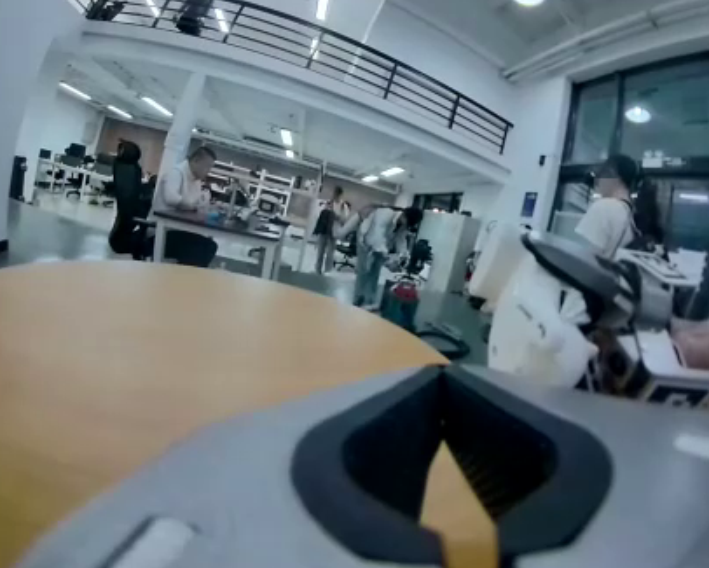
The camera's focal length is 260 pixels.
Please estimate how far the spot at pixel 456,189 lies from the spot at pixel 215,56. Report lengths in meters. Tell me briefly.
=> About 4.40 meters, straight-line.
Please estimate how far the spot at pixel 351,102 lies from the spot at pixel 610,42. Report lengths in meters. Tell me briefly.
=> About 3.89 meters, straight-line.
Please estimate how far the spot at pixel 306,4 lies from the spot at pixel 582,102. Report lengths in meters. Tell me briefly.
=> About 4.53 meters, straight-line.
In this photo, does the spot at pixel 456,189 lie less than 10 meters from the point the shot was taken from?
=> Yes.
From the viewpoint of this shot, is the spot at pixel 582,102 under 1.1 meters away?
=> No.
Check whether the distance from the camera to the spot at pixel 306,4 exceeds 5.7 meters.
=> No.
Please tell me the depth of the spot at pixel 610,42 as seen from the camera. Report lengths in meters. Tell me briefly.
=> Somewhere near 1.56 meters.
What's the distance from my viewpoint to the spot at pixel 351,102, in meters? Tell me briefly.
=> About 2.88 meters.
